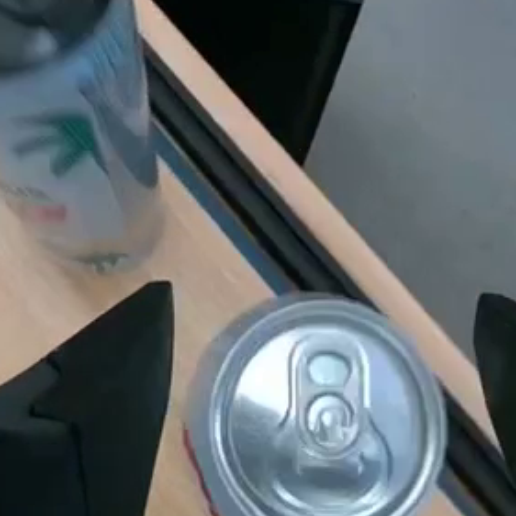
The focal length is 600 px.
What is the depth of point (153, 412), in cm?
8.9
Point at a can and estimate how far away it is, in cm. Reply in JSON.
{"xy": [316, 406], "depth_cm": 13.4}
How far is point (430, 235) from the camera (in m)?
1.251
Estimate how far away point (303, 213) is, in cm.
31.7
